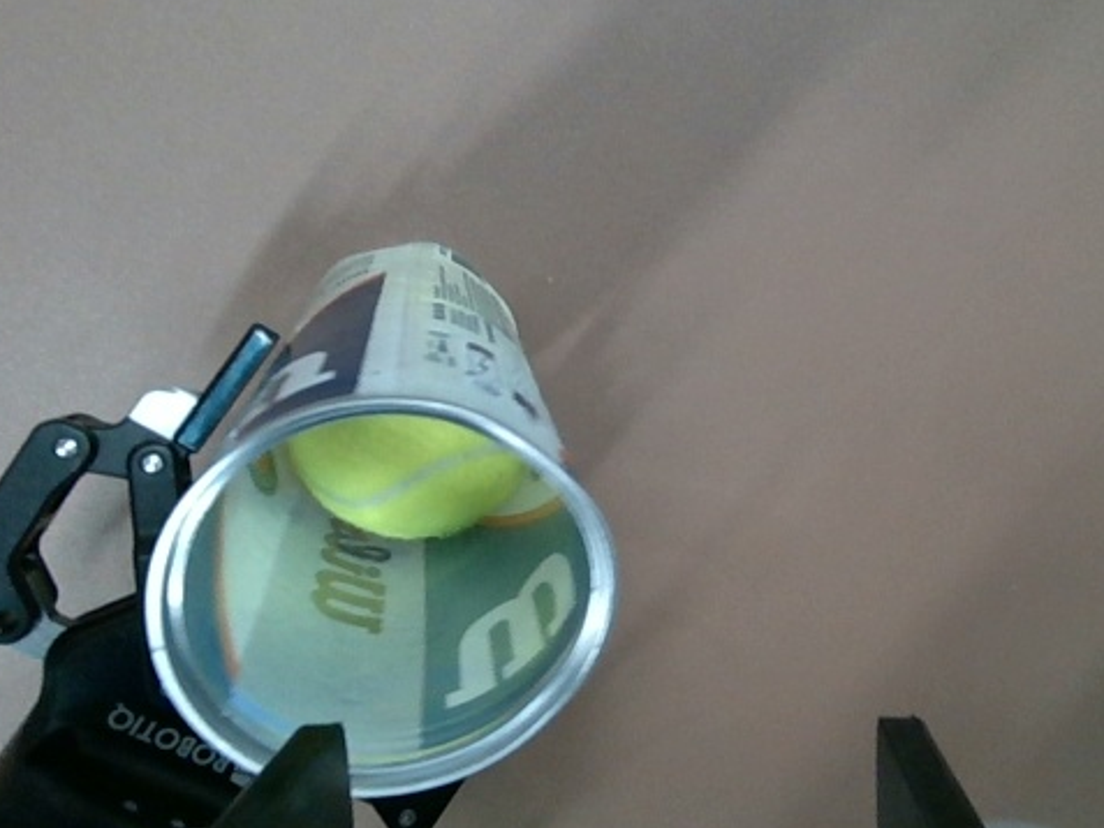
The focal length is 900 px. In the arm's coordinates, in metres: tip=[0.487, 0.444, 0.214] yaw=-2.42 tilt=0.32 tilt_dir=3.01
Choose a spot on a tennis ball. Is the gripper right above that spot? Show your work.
Tennis ball: pixel (408, 466)
Going straight down, the gripper lands at: (598, 669)
Error right in the picture ~ -0.037 m
Error up in the picture ~ 0.030 m
Picture right, in the arm's axes = (cos(yaw), sin(yaw)) = (cos(-2.42), sin(-2.42)) = (-0.751, -0.661)
Picture up, in the arm's axes = (-sin(yaw), cos(yaw)) = (0.661, -0.751)
Move = error right * picture right + error up * picture up = -0.037 * (-0.751, -0.661) + 0.030 * (0.661, -0.751) = (0.048, 0.002) m
Goal = tip + move = (0.487, 0.444) + (0.048, 0.002) = (0.535, 0.446) m
Distance to move = sqrt(0.048**2 + 0.002**2) = 0.048 m
Lined up (within 0.02 m)? 0.048 >= 0.02, so no
